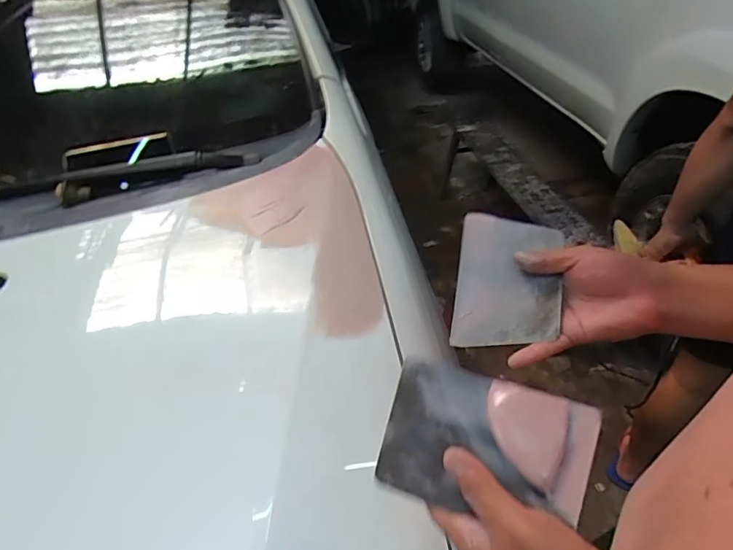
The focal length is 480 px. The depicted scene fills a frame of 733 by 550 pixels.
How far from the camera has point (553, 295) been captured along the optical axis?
18.15 inches

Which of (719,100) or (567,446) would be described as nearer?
(567,446)

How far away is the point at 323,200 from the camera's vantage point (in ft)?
2.52

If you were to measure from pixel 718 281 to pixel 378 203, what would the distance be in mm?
878

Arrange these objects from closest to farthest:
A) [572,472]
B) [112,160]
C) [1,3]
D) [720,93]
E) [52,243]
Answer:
[572,472], [52,243], [112,160], [720,93], [1,3]

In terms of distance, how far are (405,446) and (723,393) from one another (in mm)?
234

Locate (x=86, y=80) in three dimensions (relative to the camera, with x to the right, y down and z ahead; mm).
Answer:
(-1150, -798, 1970)

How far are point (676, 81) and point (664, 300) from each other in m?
1.56

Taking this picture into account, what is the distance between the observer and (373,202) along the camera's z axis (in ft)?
3.99

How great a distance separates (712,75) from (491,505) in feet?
6.05

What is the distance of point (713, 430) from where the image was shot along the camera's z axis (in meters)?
0.34

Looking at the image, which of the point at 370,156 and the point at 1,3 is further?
the point at 1,3

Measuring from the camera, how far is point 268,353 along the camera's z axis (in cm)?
79.6

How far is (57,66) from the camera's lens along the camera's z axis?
1945 millimetres

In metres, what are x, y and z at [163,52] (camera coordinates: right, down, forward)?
(-1.033, -1.136, 2.445)

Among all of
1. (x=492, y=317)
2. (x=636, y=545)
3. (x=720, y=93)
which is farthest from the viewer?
(x=720, y=93)

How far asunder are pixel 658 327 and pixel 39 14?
8.219 feet

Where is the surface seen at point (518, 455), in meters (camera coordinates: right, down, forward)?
(0.104, 0.123, 0.328)

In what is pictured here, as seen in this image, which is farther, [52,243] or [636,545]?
[52,243]

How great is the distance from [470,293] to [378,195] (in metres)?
0.77

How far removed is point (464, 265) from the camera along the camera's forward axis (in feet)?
1.63

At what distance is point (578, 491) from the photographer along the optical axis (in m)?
0.31

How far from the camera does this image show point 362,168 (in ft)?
3.67
